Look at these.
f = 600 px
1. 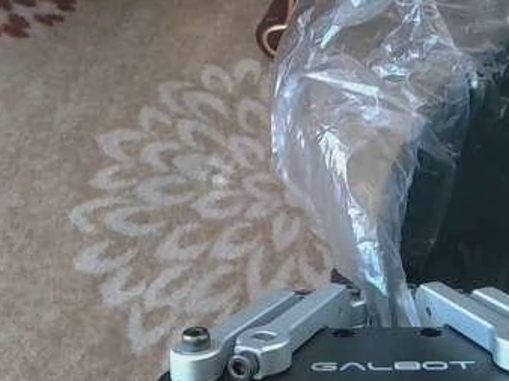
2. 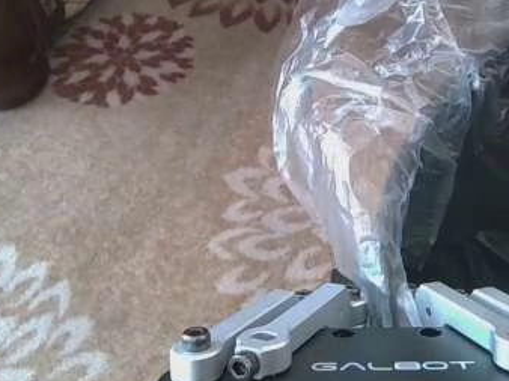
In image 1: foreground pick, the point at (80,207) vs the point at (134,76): the point at (80,207)
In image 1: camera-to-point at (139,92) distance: 29 inches
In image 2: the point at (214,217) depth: 29 inches
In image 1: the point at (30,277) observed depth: 24 inches
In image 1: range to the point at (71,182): 26 inches
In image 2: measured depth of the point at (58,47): 38 inches
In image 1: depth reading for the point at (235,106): 29 inches
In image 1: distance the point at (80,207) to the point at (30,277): 3 inches
